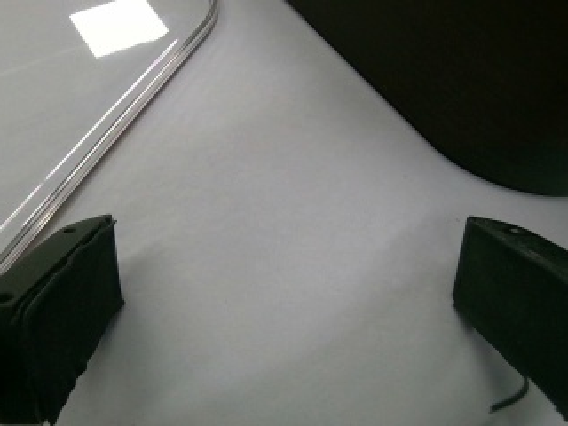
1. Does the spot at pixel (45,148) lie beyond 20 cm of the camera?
No.
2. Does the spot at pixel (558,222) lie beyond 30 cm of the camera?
No.
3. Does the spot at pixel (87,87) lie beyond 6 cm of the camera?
Yes.
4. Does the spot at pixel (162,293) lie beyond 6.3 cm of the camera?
Yes.
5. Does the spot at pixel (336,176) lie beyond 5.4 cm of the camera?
Yes.
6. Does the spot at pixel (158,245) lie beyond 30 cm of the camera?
No.
